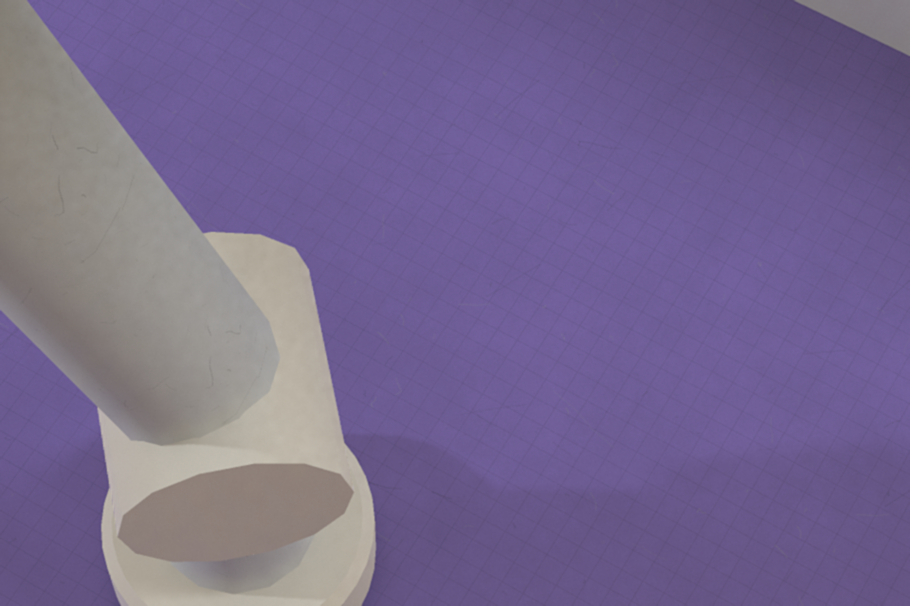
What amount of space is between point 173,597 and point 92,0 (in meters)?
0.276

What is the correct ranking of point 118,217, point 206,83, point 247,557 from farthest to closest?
point 206,83 > point 247,557 > point 118,217

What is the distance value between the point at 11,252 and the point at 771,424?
15.16 inches

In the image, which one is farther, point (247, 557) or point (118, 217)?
point (247, 557)

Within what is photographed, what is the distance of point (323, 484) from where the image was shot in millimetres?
725

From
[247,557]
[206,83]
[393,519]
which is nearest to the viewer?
[247,557]

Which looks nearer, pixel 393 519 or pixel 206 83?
pixel 393 519

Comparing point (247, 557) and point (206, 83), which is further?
point (206, 83)

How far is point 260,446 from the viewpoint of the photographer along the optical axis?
2.313 ft

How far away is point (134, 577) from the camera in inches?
32.56

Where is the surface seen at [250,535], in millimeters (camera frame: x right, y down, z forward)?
(-64, 72, 749)

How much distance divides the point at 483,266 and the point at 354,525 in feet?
0.440

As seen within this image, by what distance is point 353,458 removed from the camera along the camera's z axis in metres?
0.851

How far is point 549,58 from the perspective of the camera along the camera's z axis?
0.967 m

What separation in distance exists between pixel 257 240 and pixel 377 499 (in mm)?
168

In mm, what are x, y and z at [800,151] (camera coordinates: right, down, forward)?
(136, -60, 948)

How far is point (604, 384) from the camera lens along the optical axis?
2.956 ft

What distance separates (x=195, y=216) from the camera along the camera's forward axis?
0.932m

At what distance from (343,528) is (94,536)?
0.323 ft

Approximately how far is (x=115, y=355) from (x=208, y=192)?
294 millimetres

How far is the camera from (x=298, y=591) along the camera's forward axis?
82.5 cm

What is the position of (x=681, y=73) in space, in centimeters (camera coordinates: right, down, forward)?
(9.1, -9.2, 96.4)

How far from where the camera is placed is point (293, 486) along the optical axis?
0.722m
